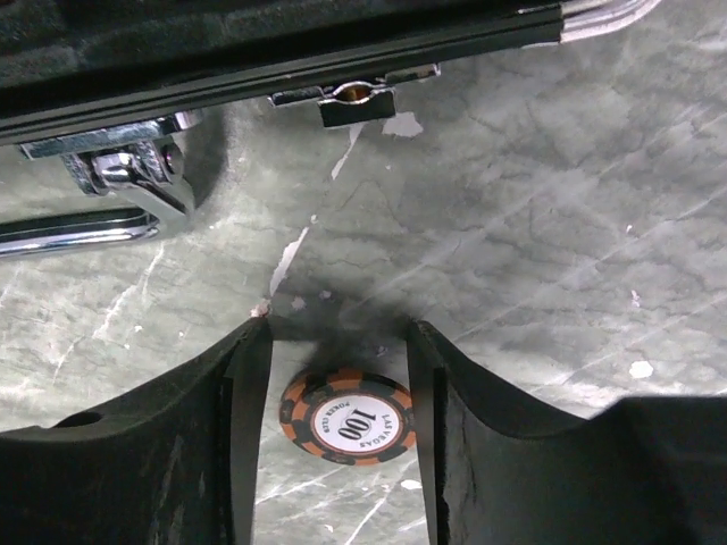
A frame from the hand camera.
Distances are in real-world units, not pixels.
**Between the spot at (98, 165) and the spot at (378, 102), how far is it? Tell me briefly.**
That's roughly 54 mm.

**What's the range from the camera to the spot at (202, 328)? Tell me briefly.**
It's roughly 153 mm from the lens.

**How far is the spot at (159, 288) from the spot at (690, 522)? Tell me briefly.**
Best guess: 140 mm.

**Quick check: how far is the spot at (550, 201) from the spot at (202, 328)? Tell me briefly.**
Around 107 mm, point to point.

